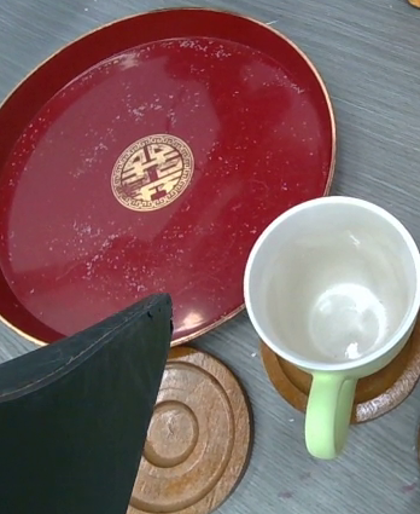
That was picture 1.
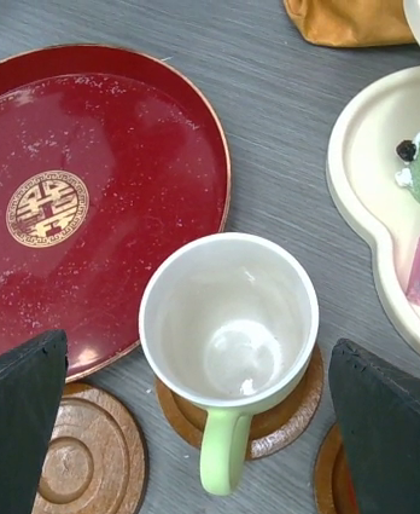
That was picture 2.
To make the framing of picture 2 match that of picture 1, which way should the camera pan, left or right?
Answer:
Left
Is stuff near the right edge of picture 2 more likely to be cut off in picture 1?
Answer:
Yes
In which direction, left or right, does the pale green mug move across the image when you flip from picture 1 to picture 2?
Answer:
Left
